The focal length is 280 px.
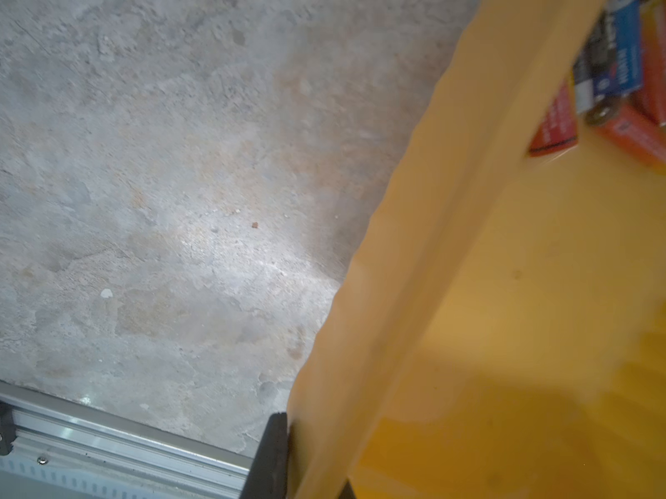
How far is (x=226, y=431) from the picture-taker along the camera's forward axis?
241 millimetres

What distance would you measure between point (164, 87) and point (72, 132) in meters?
0.060

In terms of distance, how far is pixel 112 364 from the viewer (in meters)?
0.204

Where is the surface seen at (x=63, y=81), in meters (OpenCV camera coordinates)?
(-0.136, -0.080, 0.128)

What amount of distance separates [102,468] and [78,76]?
1.129ft

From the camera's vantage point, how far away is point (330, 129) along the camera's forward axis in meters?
0.143

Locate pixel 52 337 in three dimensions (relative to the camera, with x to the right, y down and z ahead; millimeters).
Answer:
(-223, 65, 191)

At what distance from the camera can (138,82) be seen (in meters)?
0.131

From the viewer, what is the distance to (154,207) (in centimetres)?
15.5

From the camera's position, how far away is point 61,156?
14.1 cm

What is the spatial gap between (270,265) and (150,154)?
8.9cm

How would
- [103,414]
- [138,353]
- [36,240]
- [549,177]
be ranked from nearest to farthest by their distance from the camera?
[549,177] → [36,240] → [138,353] → [103,414]

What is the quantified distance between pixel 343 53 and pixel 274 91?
35 millimetres

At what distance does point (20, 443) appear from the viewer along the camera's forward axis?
0.233 meters

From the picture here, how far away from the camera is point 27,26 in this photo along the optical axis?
11.8 centimetres

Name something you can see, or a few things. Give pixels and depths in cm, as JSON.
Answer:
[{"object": "box floor", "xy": [555, 301], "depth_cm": 14.4}]

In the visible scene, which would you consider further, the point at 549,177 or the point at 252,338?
the point at 252,338

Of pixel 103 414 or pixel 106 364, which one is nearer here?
pixel 106 364
